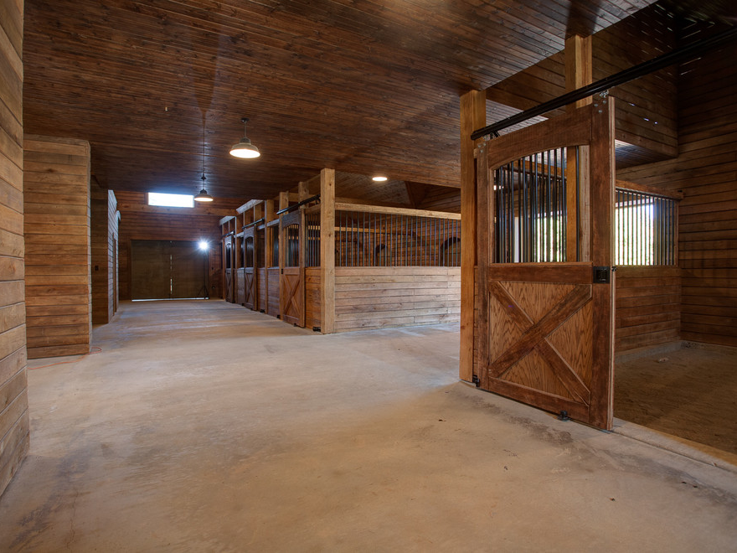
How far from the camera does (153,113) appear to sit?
4.28 m

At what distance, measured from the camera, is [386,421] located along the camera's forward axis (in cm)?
263

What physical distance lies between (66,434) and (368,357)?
293cm

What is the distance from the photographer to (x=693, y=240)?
19.3 ft

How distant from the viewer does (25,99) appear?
3794mm

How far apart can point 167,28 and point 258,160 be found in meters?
3.42

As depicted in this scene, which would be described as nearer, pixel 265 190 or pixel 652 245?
pixel 652 245

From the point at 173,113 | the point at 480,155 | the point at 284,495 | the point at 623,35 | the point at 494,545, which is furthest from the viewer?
the point at 623,35

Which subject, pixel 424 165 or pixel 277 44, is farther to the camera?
pixel 424 165

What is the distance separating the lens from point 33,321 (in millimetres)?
4600

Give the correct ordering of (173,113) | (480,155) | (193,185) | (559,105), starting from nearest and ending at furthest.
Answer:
(559,105), (480,155), (173,113), (193,185)

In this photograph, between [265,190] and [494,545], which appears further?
[265,190]

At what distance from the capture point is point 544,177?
3.45 metres

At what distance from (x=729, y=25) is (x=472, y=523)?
798 cm

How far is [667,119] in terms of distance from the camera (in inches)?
234

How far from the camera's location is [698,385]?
3.96 meters

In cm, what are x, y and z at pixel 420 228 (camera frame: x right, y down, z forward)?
(136, -127, 1010)

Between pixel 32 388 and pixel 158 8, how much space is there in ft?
10.8

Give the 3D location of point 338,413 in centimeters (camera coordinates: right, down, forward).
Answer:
(-22, 99, 276)

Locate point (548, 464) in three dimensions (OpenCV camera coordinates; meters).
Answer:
(0.96, 1.00, 2.07)

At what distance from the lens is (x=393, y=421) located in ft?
8.59

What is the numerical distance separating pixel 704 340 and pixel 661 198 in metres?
2.17

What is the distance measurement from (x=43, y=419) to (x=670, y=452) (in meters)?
3.99
